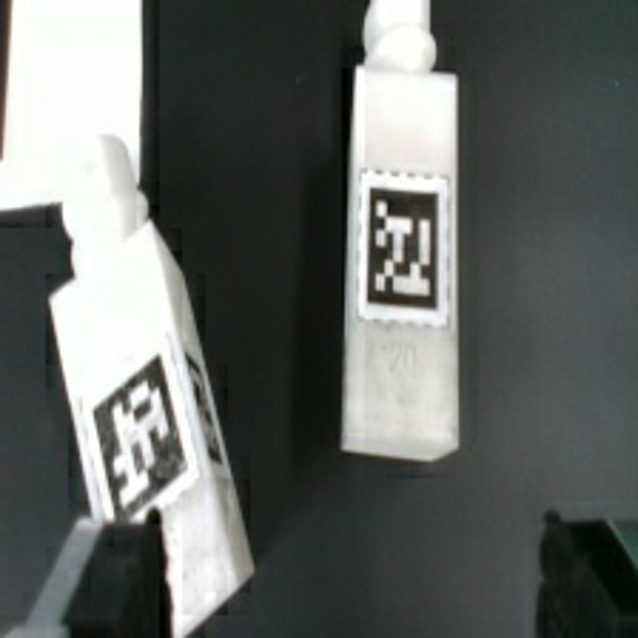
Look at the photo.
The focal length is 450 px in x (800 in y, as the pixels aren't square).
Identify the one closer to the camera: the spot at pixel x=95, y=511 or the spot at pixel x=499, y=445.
the spot at pixel x=95, y=511
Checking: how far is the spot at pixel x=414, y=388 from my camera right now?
around 124 millimeters
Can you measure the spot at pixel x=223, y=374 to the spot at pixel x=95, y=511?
around 47 millimeters
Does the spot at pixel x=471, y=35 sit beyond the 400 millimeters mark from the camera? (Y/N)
N
